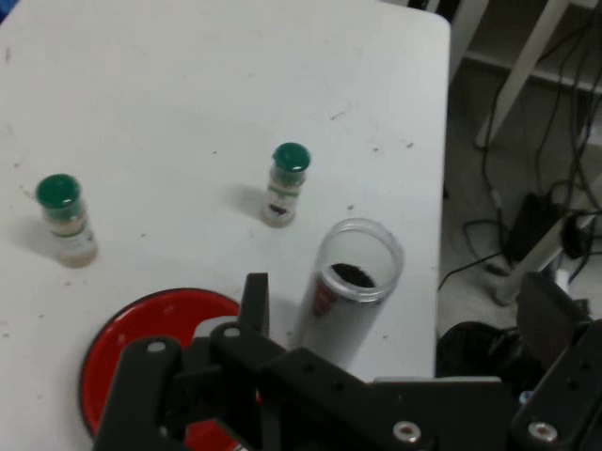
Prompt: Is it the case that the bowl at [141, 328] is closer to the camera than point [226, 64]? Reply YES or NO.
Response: YES.

